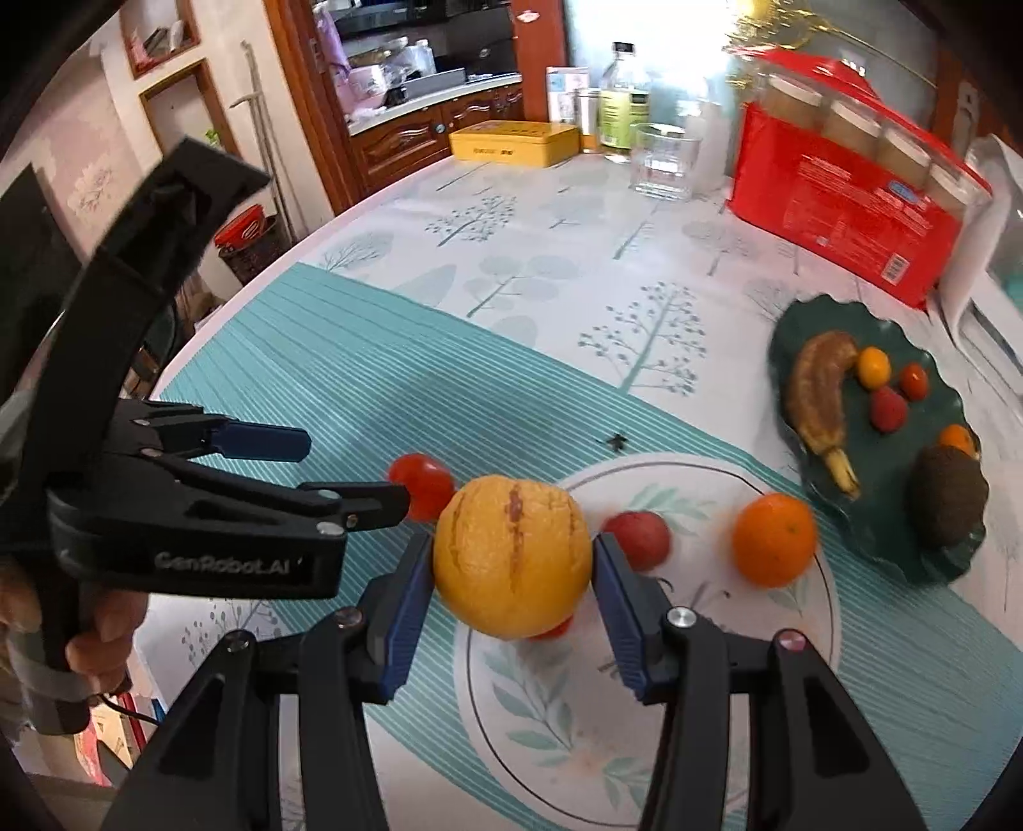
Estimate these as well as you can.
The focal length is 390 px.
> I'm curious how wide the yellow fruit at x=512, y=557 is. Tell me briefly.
Probably around 4.5 centimetres.
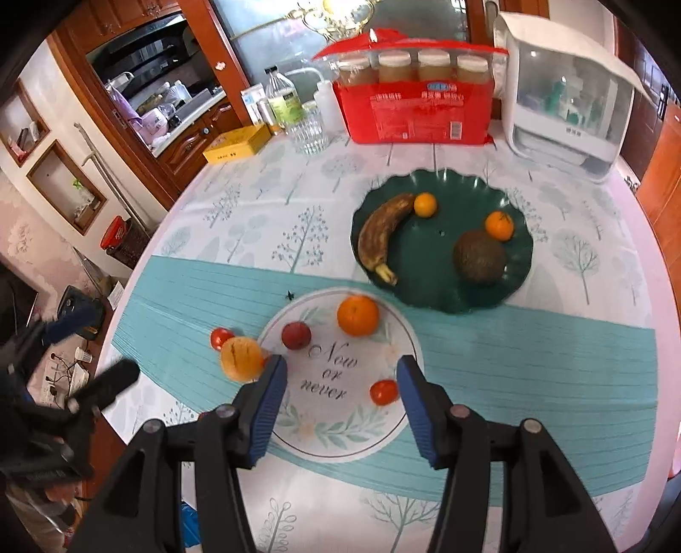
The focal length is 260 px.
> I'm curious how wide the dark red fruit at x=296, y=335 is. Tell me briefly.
Probably around 3.4 centimetres.
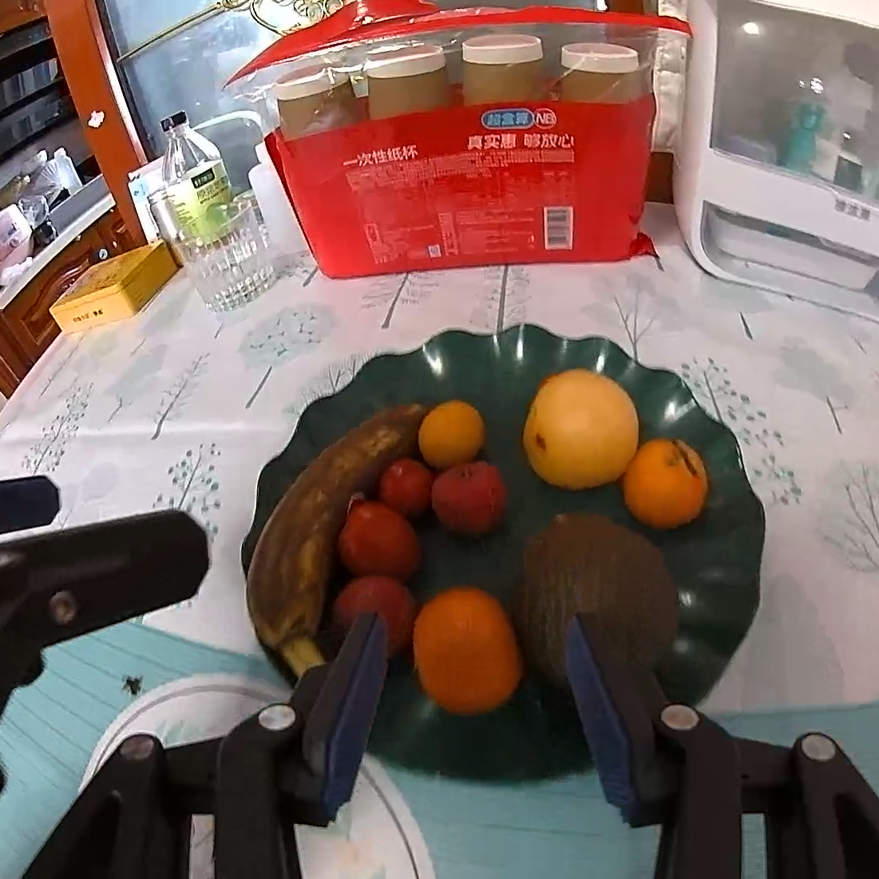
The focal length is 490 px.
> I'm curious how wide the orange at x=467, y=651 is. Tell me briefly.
Probably around 3.7 centimetres.
